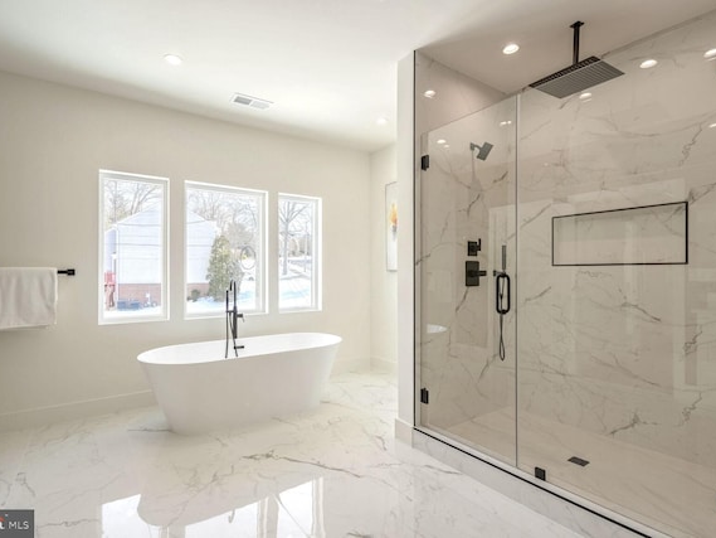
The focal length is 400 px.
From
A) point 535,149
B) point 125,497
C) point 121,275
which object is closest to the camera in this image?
point 125,497

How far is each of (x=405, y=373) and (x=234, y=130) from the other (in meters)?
2.91

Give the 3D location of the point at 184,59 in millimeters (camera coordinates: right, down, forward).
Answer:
(-1248, -1499, 2836)

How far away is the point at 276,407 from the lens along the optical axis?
325 cm

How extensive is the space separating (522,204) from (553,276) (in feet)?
1.72

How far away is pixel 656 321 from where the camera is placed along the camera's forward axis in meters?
2.22

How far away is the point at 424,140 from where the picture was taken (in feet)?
9.48

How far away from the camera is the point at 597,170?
8.67ft

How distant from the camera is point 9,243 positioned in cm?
297

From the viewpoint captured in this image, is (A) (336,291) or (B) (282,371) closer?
(B) (282,371)

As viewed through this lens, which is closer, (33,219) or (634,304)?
(634,304)

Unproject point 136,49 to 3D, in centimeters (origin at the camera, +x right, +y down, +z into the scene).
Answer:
(-152, -150, 270)

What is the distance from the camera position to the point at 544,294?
271cm

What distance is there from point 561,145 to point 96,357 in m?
3.99

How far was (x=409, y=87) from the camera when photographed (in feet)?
9.45

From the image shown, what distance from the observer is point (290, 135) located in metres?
4.36

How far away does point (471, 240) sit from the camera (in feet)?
9.45

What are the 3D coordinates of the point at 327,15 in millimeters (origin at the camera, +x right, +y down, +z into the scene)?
(-183, -1519, 2391)

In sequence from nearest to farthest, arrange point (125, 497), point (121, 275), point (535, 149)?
point (125, 497), point (535, 149), point (121, 275)

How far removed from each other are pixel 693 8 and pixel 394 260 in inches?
122

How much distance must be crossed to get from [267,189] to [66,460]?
2850 mm

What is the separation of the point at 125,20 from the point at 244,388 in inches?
102

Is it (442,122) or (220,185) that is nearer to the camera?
(442,122)
